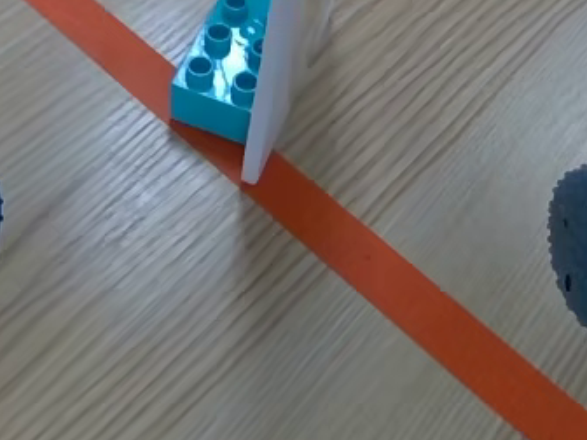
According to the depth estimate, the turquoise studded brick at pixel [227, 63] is 8.7 inches from the camera.
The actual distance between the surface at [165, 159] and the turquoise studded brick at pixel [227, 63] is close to 1.5 inches.
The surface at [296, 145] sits 9.3 inches from the camera.
